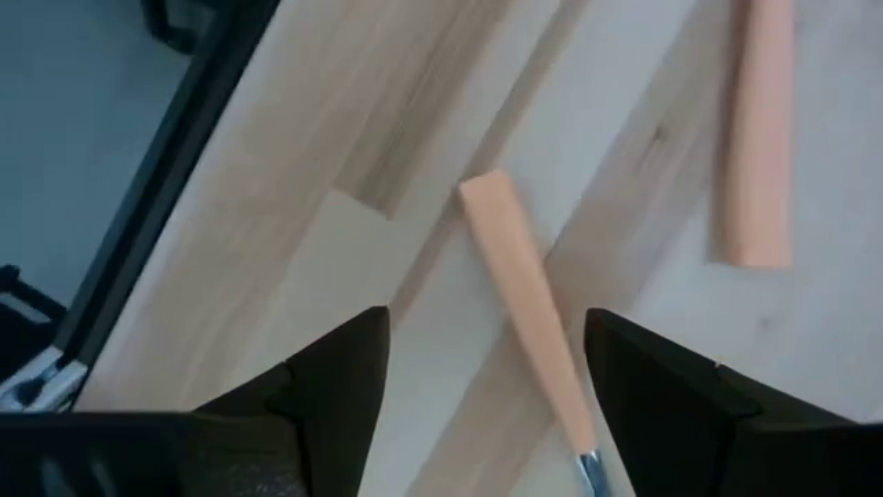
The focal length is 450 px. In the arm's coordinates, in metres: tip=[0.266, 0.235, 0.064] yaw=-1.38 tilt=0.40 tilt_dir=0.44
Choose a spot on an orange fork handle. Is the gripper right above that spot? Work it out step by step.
Orange fork handle: pixel (522, 304)
Where the gripper would land: (491, 303)
Offset right in the image ≈ 0.011 m
Offset up in the image ≈ 0.000 m
Image right, in the arm's axes = (cos(yaw), sin(yaw)) = (cos(-1.38), sin(-1.38)) = (0.190, -0.982)
Image up, in the arm's axes = (-sin(yaw), cos(yaw)) = (0.982, 0.190)
Move = offset right × image right + offset up × image up = 0.011 × (0.190, -0.982) + 0.000 × (0.982, 0.190) = (0.002, -0.011) m
New position = tip + move = (0.266, 0.235) + (0.002, -0.011) = (0.268, 0.224) m
Distance to move = √(0.002² + (-0.011)²) = 0.011 m
Lined up (within 0.02 m)? 0.011 < 0.02, so yes
